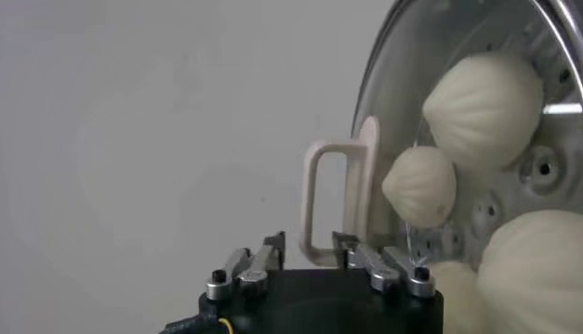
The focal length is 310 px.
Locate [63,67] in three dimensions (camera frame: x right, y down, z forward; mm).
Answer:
(-358, -157, 479)

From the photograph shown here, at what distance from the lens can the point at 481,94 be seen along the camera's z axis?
18.5 cm

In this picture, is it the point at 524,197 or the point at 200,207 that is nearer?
the point at 524,197

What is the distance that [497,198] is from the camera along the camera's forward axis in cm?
21.9

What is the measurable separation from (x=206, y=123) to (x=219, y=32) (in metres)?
0.143

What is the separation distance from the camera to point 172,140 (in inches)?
19.57

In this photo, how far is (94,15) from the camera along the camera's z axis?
0.468 metres

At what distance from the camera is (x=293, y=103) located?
49.8 cm

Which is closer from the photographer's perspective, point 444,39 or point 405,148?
point 444,39

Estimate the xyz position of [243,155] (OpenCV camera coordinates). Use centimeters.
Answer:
(-8.0, -1.9, 50.5)

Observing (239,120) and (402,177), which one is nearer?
(402,177)

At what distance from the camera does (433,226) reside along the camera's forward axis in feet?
0.910

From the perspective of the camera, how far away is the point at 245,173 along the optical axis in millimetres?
508

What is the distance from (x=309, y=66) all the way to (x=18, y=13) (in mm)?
450

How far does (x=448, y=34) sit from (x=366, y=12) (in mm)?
285

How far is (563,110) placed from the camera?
169mm

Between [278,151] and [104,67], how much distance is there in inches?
11.93
